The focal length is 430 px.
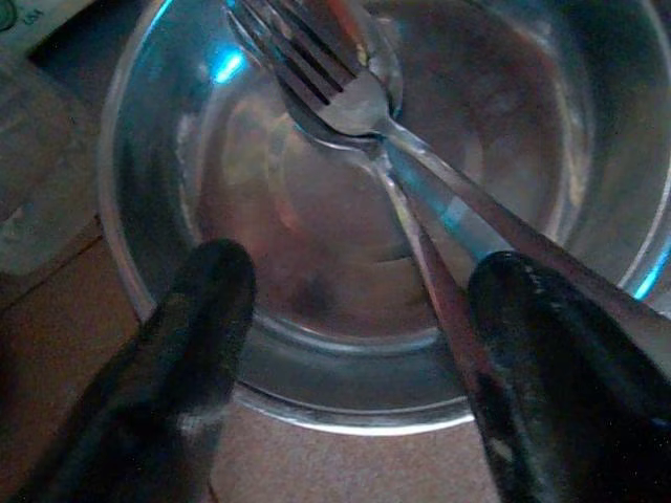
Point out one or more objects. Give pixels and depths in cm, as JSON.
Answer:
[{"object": "fork", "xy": [314, 73], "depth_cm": 14.6}]

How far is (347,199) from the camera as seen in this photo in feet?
0.502

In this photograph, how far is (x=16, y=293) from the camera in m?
0.184

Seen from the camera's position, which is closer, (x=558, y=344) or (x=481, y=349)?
(x=558, y=344)

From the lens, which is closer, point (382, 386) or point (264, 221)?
point (382, 386)

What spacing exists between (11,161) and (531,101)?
0.193 meters

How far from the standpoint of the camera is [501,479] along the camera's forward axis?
0.250ft

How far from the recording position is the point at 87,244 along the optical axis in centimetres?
18.3

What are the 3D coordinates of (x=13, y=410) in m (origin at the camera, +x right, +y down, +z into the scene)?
(-0.134, 0.064, 0.172)

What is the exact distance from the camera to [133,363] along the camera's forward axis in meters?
0.062

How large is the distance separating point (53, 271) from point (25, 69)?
85mm

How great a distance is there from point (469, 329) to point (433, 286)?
21mm

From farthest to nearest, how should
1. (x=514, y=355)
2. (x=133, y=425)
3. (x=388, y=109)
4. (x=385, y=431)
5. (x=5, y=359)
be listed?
(x=5, y=359), (x=388, y=109), (x=385, y=431), (x=514, y=355), (x=133, y=425)

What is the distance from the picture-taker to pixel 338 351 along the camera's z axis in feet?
0.449

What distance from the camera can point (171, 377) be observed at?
6.0 centimetres

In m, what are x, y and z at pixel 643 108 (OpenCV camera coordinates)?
(0.087, -0.042, 0.120)

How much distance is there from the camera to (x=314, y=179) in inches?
6.13

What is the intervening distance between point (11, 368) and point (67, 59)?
0.469ft
